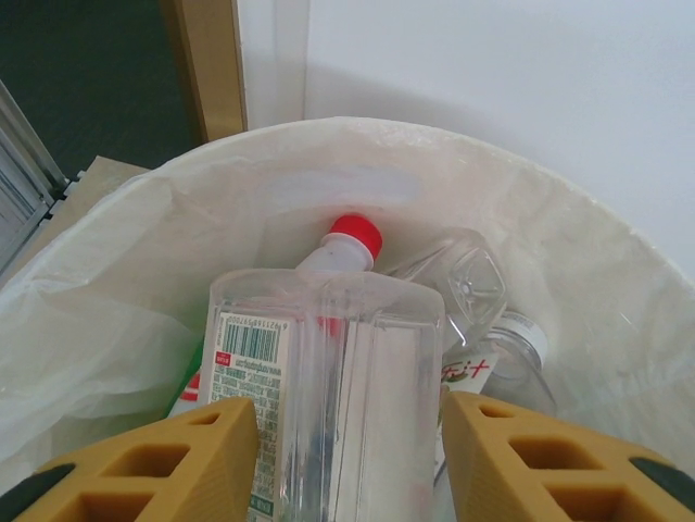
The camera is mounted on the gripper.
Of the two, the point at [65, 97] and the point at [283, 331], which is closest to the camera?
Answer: The point at [283, 331]
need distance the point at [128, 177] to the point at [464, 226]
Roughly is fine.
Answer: 46 cm
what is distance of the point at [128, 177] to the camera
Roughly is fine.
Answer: 52 cm
